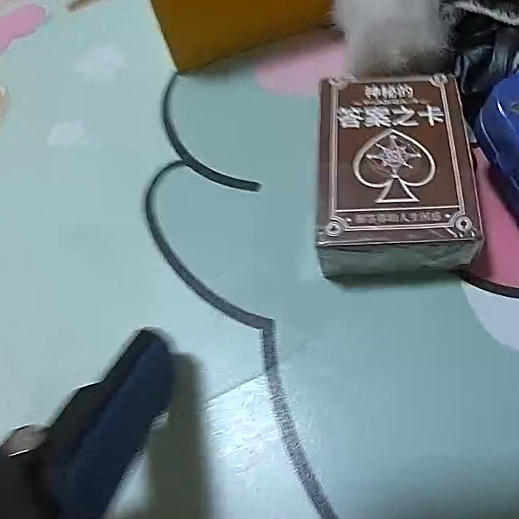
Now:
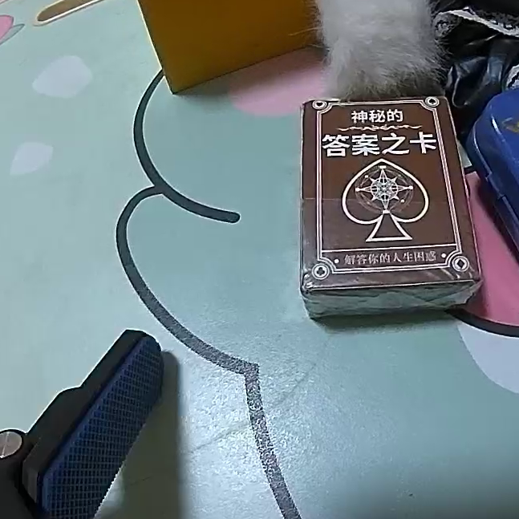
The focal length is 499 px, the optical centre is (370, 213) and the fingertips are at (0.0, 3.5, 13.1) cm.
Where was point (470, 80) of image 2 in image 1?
[477, 67]
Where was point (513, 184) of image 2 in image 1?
out of view
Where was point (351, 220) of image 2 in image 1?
[363, 184]
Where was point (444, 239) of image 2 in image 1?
[449, 201]
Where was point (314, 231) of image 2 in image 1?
[328, 193]
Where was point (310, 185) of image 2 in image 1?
[325, 153]
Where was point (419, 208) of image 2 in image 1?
[426, 174]
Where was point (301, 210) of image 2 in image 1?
[317, 175]
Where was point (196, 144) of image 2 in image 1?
[220, 119]
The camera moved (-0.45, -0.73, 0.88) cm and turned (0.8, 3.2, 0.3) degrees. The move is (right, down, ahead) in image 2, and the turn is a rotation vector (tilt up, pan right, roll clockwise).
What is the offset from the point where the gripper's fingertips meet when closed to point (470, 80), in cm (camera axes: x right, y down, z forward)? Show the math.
In image 1: (477, 67)
Lens distortion: too large to triangulate
Depth ≈ 14.1 cm
Right of the camera ≈ 2.9 cm
Down from the camera ≈ -3.9 cm
From the fingertips = (right, down, depth) - fingertips = (2.9, -3.9, 14.1) - (0.0, 3.5, 13.1) = (2.9, -7.4, 1.0) cm
Between the fingers? no
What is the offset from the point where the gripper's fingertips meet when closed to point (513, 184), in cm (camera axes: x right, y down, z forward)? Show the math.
In image 1: out of view, so can't triangulate
Depth ≈ 11.7 cm
Right of the camera = (x - centre x) × depth / focal length = (513 - 370) × 11.7 / 499 = 3.4 cm
Down from the camera = (y - centre y) × depth / focal length = (184 - 213) × 11.7 / 499 = -0.7 cm
From the fingertips = (right, down, depth) - fingertips = (3.4, -0.7, 11.7) - (0.0, 3.5, 13.1) = (3.4, -4.2, -1.4) cm
Between the fingers? no
